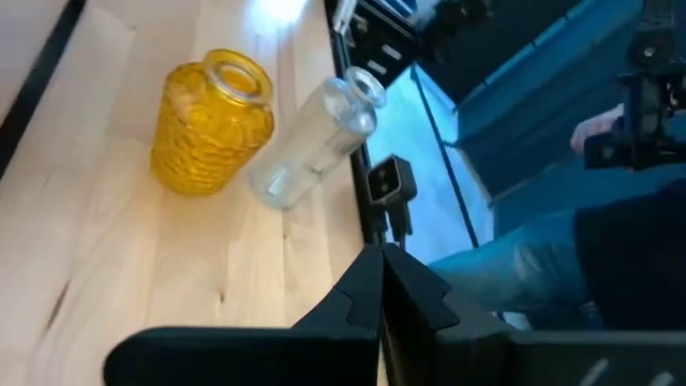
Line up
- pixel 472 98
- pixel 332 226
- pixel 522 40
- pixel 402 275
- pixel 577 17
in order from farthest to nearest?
pixel 472 98 → pixel 522 40 → pixel 577 17 → pixel 332 226 → pixel 402 275

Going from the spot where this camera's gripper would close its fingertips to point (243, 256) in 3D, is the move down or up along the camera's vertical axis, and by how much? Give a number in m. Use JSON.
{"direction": "down", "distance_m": 0.027}

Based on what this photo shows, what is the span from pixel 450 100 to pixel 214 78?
3240 millimetres

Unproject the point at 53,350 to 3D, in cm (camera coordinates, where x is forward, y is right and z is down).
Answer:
(17.5, -15.0, 7.8)

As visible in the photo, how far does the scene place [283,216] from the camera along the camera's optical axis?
309mm

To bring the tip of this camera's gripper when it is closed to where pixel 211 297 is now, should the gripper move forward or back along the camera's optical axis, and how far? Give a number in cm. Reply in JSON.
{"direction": "forward", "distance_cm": 12.7}

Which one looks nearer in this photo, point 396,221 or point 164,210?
point 164,210

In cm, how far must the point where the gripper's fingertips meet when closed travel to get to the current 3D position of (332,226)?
23.2

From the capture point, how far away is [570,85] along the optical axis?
2.20 m

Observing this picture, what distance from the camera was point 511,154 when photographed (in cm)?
248.8

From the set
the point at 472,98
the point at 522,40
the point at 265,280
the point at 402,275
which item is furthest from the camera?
the point at 472,98

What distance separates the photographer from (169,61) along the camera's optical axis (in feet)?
1.04

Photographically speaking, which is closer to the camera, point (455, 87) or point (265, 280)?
point (265, 280)

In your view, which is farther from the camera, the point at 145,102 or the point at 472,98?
the point at 472,98

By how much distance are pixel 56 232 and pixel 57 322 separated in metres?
0.05

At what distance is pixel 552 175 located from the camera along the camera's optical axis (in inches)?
88.18

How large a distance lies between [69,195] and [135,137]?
6.5 centimetres

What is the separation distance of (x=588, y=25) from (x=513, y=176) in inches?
42.16

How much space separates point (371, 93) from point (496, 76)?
10.028 feet

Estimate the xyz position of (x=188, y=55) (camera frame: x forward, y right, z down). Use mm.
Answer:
(334, -153, -138)

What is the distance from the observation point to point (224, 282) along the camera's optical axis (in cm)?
24.7

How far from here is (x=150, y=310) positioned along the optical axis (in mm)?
210

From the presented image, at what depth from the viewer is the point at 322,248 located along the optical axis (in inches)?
12.54

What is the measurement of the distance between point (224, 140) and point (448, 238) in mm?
1902

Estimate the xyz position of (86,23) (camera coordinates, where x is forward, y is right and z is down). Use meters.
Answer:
(0.282, -0.214, -0.143)

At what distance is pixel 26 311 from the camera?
17.6 centimetres

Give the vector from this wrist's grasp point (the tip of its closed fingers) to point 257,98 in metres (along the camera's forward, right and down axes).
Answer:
(0.109, -0.066, -0.082)
